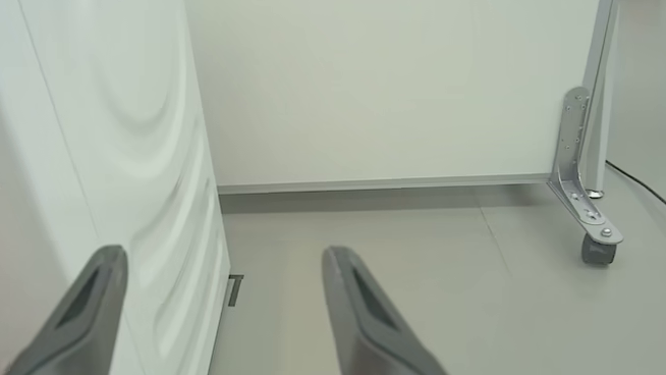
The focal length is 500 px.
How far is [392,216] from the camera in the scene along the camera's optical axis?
1.118 meters

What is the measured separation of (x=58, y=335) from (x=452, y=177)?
1.027m

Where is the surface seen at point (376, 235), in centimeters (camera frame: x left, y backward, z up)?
(-7.9, -105.4, -9.7)

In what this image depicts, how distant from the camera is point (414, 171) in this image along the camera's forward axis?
41.58 inches

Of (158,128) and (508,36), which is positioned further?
(508,36)

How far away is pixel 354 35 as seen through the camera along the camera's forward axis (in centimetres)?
92.9

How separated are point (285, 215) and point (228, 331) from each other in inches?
15.37

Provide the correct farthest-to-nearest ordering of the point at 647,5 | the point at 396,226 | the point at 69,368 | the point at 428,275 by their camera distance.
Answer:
1. the point at 647,5
2. the point at 396,226
3. the point at 428,275
4. the point at 69,368

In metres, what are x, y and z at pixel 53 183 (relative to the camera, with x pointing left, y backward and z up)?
(0.185, -0.306, 0.006)

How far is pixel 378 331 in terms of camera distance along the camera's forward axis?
0.296 feet

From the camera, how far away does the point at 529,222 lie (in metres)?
1.075

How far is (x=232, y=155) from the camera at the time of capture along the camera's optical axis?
3.348ft

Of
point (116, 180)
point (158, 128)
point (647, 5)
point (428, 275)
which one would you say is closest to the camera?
point (116, 180)

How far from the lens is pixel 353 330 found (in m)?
0.092

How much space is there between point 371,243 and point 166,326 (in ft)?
1.875

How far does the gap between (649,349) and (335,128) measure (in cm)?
59.1

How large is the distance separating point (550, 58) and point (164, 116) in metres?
0.684

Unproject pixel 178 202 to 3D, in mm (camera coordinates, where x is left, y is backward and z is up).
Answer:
(193, -611, -15)

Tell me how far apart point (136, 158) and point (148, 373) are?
212 millimetres

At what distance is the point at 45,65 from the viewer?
310 millimetres

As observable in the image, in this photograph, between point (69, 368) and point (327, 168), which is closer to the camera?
point (69, 368)

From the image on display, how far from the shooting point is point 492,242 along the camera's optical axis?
3.354 ft
